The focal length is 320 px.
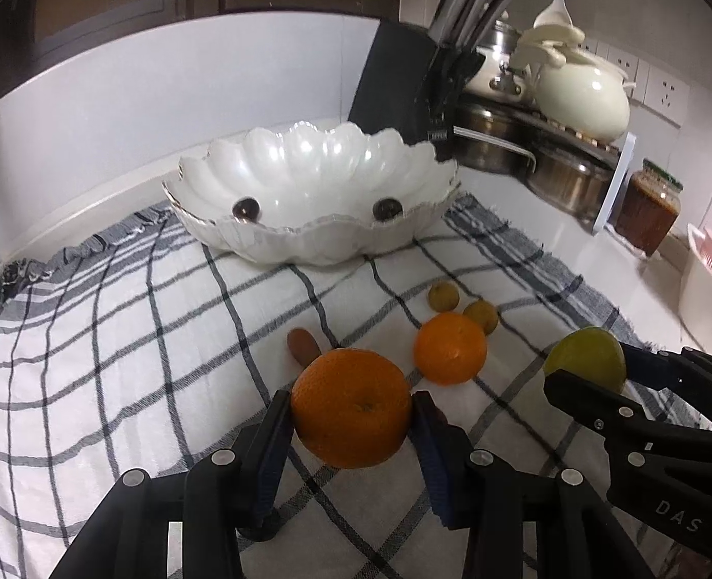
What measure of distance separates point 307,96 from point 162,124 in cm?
22.6

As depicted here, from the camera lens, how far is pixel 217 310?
22.4 cm

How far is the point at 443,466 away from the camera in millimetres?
72

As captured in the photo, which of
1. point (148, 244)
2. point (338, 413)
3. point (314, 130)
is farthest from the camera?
point (314, 130)

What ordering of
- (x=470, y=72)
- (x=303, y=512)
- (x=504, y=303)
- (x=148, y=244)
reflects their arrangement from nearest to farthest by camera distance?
1. (x=303, y=512)
2. (x=504, y=303)
3. (x=148, y=244)
4. (x=470, y=72)

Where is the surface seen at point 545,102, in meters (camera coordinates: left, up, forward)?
(-0.273, 0.279, 0.339)

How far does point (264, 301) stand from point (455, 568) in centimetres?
21.7

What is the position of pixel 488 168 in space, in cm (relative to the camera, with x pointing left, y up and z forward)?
(-22.8, 21.3, 48.7)

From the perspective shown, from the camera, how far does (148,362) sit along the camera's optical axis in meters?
0.18

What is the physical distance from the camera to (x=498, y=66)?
0.37 metres

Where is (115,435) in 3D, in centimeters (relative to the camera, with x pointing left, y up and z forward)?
(15.3, -8.8, 14.0)

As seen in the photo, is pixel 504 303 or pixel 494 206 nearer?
pixel 504 303

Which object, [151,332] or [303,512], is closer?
[303,512]

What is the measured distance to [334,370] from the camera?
108 millimetres

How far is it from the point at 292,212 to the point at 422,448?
0.28 meters

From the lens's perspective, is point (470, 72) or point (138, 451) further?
point (470, 72)

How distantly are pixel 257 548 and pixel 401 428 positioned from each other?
98mm

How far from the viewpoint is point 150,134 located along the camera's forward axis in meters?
0.31

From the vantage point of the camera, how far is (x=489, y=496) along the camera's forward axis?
57mm

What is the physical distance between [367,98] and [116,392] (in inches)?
17.73

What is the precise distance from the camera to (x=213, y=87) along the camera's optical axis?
330mm

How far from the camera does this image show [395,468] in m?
0.15

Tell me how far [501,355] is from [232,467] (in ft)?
0.63
